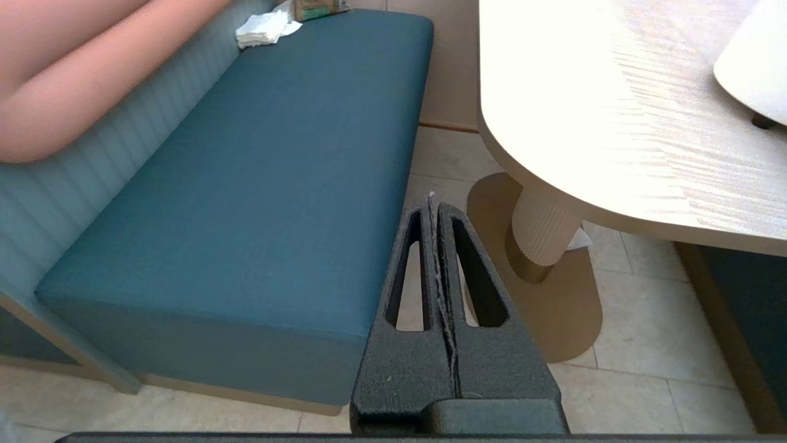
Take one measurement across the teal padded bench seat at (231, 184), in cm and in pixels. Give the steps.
Actual size ≈ 86.7 cm
Edges: (193, 381), (258, 47)
Apparent size = √((258 - 193)² + (381 - 47)²) = 340 px
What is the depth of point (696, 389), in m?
1.05
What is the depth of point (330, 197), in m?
0.75
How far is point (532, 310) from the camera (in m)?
1.15
